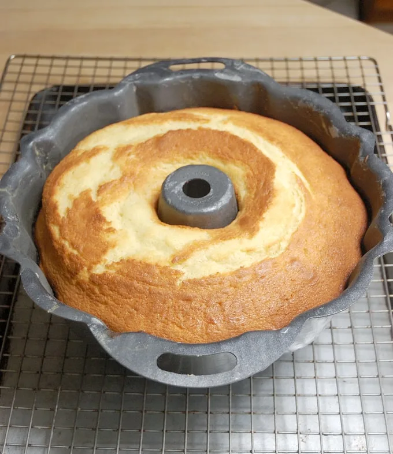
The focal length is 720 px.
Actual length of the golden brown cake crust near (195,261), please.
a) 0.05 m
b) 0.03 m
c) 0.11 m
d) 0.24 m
d
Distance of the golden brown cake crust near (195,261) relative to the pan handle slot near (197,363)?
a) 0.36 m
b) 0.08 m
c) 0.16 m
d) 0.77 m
b
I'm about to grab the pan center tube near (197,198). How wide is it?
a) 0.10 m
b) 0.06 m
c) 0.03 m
b
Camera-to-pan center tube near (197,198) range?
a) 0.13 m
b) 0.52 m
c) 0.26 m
b
